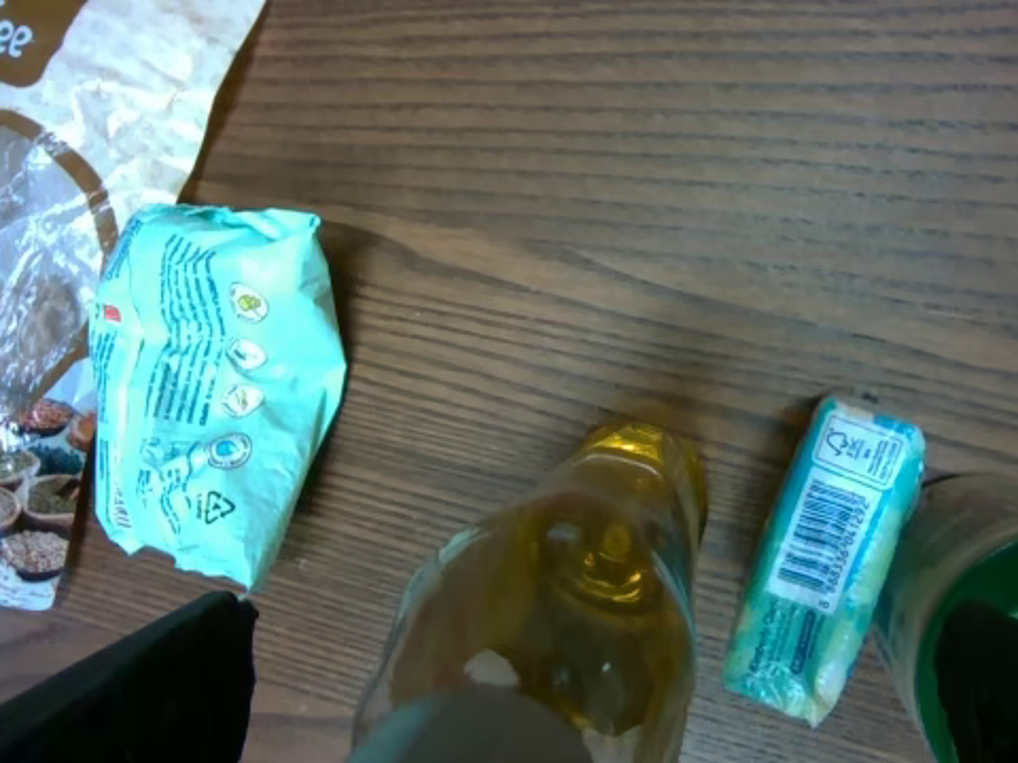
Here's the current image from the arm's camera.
Side to side, the width of the teal packet near [853, 480] is about 2.8 cm.
The overall length of the teal packet near [853, 480] works out to 7.1 cm.
